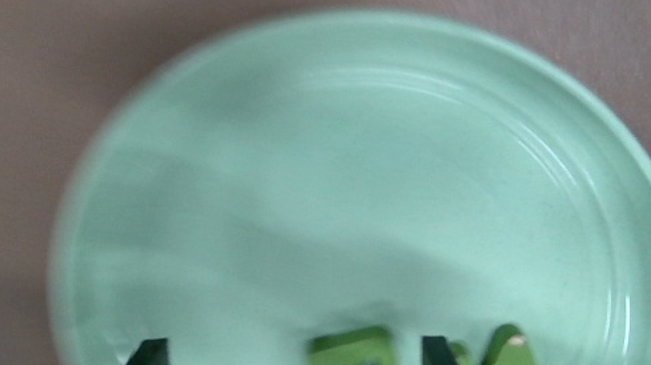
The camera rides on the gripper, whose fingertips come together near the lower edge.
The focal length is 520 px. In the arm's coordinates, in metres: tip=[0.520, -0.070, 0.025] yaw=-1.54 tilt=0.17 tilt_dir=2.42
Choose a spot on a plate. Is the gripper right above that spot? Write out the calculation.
Plate: pixel (367, 152)
Going straight down, the gripper lands at: (304, 318)
Offset right in the picture ≈ 0.022 m
Offset up in the picture ≈ 0.060 m
Picture right, in the arm's axes = (cos(yaw), sin(yaw)) = (cos(-1.54), sin(-1.54)) = (0.031, -1.000)
Picture up, in the arm's axes = (-sin(yaw), cos(yaw)) = (1.000, 0.031)
Move = offset right · picture right + offset up · picture up = 0.022 · (0.031, -1.000) + 0.060 · (1.000, 0.031) = (0.061, -0.020) m
Target = tip + move = (0.520, -0.070) + (0.061, -0.020) = (0.581, -0.090) m
Length of the move = √(0.061² + (-0.020)²) = 0.064 m
Lined up (within 0.02 m)? 0.064 ≥ 0.02, so no
